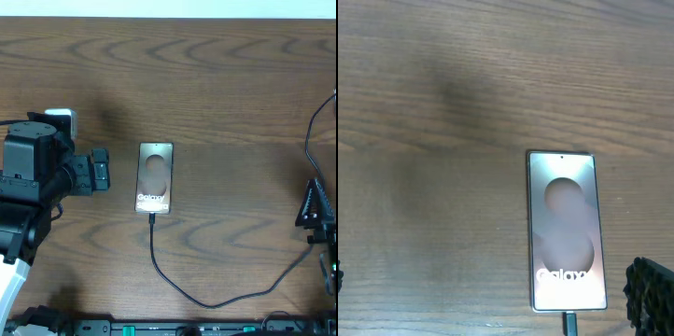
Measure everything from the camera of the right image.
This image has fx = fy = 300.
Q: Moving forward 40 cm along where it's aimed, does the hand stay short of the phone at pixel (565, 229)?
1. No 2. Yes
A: 1
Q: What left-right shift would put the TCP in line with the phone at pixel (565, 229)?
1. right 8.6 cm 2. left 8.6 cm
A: 1
